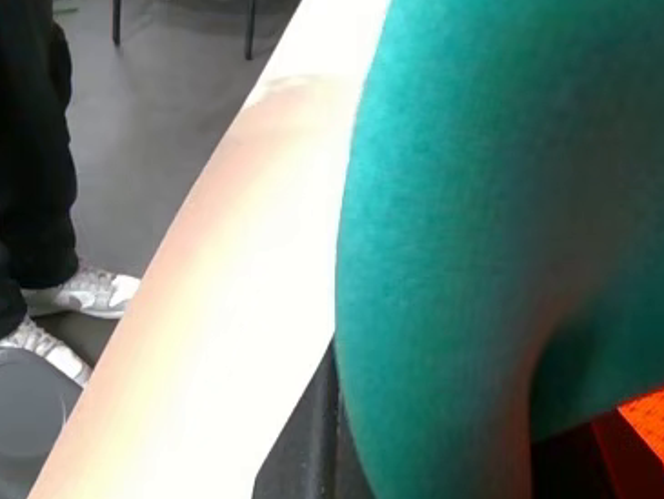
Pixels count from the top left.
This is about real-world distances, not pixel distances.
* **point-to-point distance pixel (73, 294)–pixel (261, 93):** 0.919 m.
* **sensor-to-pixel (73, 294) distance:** 1.318 m.
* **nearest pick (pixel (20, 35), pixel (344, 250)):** Pixel (344, 250).
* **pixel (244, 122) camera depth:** 0.491 m.
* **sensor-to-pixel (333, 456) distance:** 0.065 m.
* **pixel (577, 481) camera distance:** 0.062 m.
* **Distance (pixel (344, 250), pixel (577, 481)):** 0.030 m.
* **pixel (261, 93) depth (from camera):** 0.518 m.
